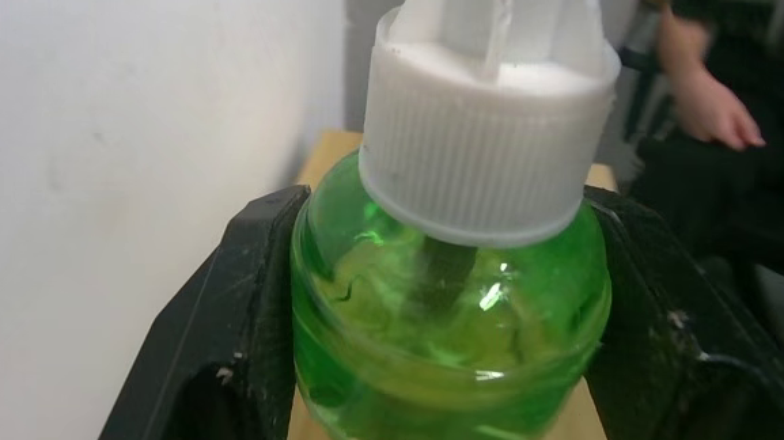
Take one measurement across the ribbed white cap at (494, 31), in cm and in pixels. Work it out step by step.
Actual size ≈ 2.6 cm
Edges: (383, 18), (607, 45)
Size in pixels = sqrt((607 - 383)^2 + (45 - 18)^2) = 226 px
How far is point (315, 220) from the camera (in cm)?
7.0
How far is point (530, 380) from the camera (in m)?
0.065
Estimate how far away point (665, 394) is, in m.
0.061
